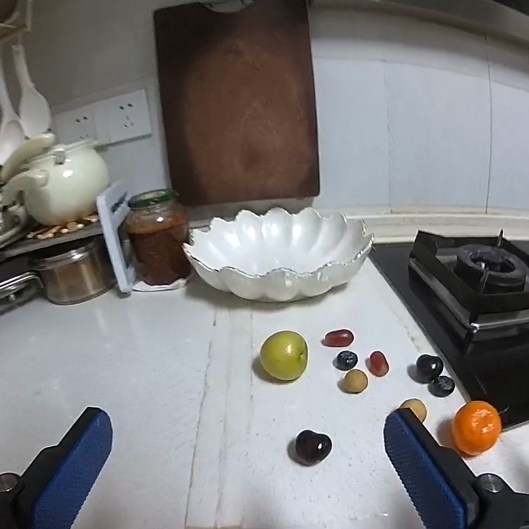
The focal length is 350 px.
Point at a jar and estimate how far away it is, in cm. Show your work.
Pixel: (159, 220)
Edges: (131, 246), (188, 228)
Apparent size = √((188 − 131)² + (246 − 228)²) = 60 px
Real size ≈ 9.4 cm
Distance = focal length × real size / apparent size = 350 × 9.4 / 60 = 54.8 cm
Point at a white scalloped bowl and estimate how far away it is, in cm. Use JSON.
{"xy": [274, 256], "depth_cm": 59.3}
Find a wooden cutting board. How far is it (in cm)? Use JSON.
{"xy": [234, 75], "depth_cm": 48.8}
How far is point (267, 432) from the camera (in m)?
0.29
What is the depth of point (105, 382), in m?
0.36
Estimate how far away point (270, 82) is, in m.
0.49
